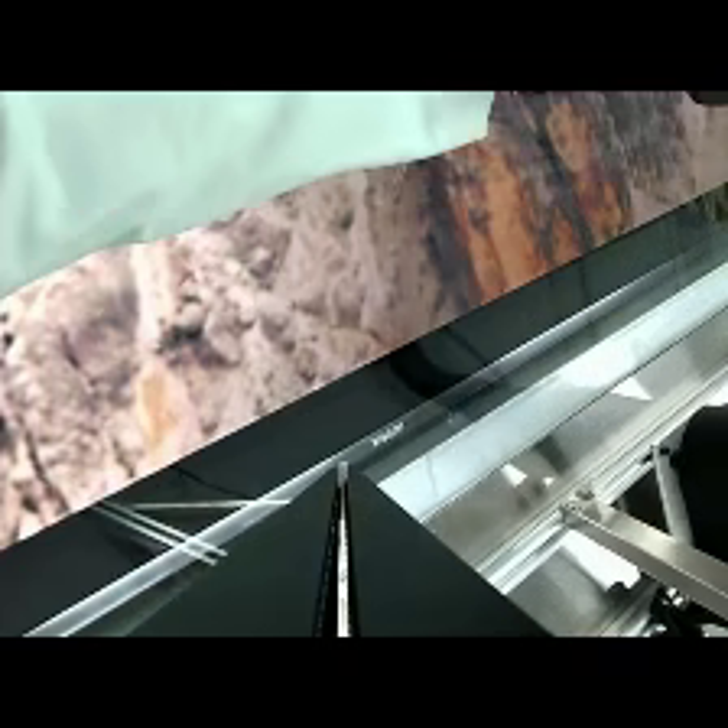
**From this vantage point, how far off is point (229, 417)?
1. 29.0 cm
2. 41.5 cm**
2. 41.5 cm

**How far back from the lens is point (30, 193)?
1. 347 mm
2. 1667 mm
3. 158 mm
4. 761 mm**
1. 347 mm

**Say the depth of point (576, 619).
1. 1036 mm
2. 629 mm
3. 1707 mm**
2. 629 mm

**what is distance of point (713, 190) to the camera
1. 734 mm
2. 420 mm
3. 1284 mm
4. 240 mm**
1. 734 mm

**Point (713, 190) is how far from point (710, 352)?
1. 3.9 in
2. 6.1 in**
2. 6.1 in

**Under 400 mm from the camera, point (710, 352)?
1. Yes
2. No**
2. No

